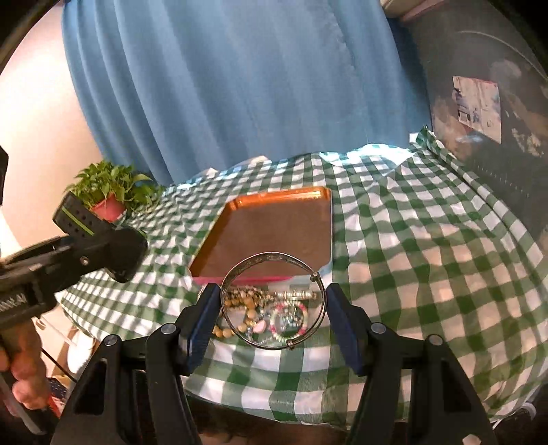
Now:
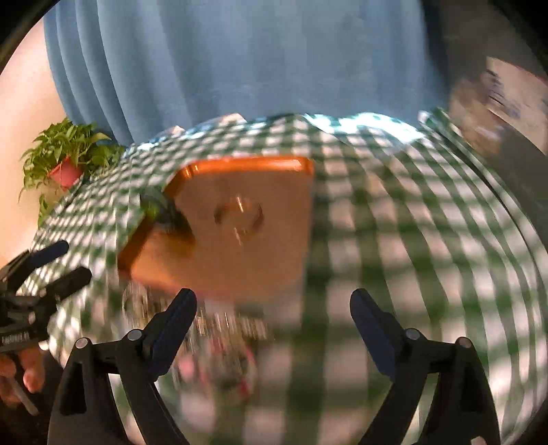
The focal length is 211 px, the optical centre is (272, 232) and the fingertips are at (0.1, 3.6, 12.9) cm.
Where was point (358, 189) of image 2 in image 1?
[362, 205]
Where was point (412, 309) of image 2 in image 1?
[405, 275]
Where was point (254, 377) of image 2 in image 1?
[307, 325]
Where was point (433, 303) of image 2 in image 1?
[420, 270]
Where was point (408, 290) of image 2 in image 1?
[401, 264]
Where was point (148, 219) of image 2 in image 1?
[209, 241]
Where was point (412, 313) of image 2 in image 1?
[405, 276]
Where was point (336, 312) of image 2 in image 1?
[354, 282]
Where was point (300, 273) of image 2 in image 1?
[329, 262]
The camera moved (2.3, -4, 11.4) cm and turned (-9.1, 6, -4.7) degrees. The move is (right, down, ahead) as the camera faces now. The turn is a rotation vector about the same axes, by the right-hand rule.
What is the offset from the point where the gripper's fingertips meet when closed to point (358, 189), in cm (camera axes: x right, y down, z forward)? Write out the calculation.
Match in image 1: (362, 205)
Lens distortion: too large to triangulate
Estimated depth ≈ 25.4 cm
Right of the camera ≈ 11.1 cm
Down from the camera ≈ -5.5 cm
Offset = (right, down, depth) - fingertips = (11.1, -5.5, 25.4) - (0.1, 3.6, 12.9) = (11.0, -9.1, 12.5) cm
Would the fingertips close on that exact spot? no
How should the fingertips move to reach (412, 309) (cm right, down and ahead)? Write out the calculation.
Match in image 1: (405, 275)
Lens distortion: too large to triangulate
Estimated depth ≈ 14.1 cm
Right of the camera ≈ 11.8 cm
Down from the camera ≈ 6.6 cm
Offset = (right, down, depth) - fingertips = (11.8, 6.6, 14.1) - (0.1, 3.6, 12.9) = (11.7, 3.0, 1.2) cm
Would the fingertips close on that exact spot? no
